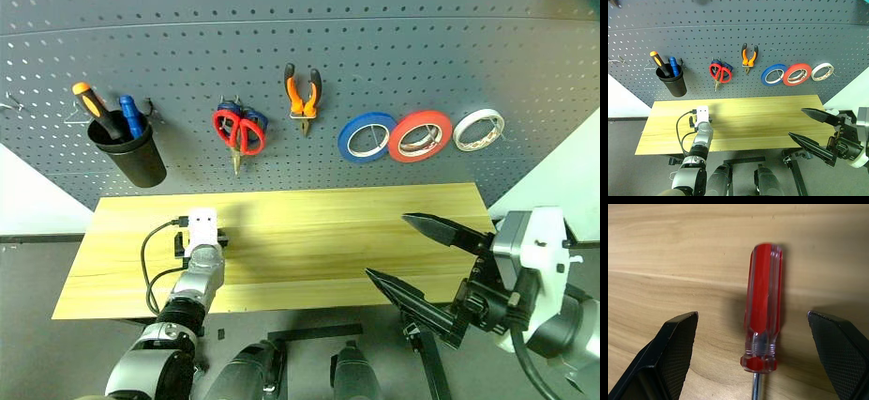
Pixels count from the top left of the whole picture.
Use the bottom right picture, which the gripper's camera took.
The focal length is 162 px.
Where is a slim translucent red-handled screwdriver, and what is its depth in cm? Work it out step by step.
Location: (763, 306)
Opposite edges: (744, 319), (780, 323)
Size in pixels = sqrt((780 - 744)^2 + (323 - 319)^2) = 36 px
Real size: about 2.4 cm
Distance = focal length * real size / size in pixels = 162 * 2.4 / 36 = 10.8 cm
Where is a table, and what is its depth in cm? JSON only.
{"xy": [669, 249], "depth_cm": 17.4}
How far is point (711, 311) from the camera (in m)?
0.139
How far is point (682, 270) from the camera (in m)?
0.160
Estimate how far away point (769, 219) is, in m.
0.135
